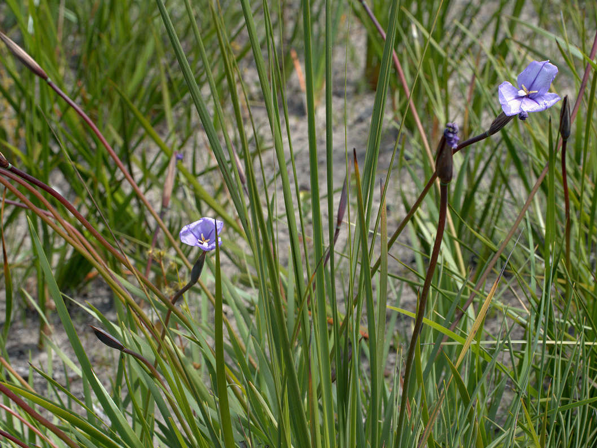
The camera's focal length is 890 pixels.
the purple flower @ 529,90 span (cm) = 4.2
